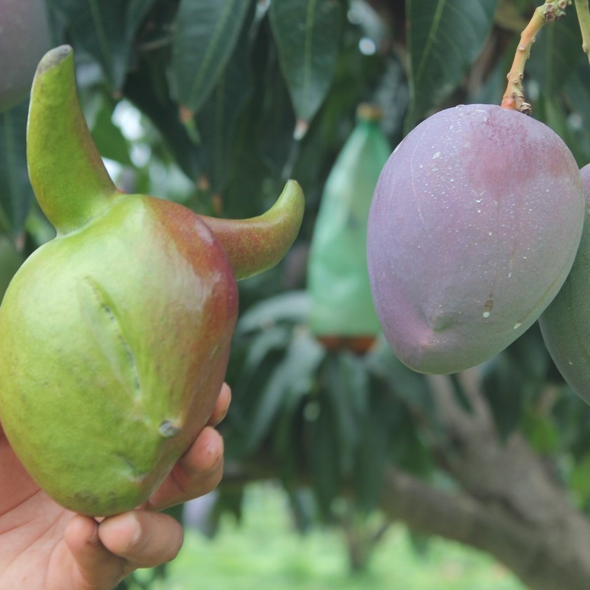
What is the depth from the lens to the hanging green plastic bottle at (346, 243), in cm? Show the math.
Opposite edges: (365, 103), (349, 350)
Actual size across the line of sight ≈ 31.8 cm
Size in the image = sqrt((365 - 349)^2 + (350 - 103)^2) = 248 px
Focal length ≈ 920 px
Depth = focal length * actual size / size in the image = 920 * 31.8 / 248 = 118.0 cm
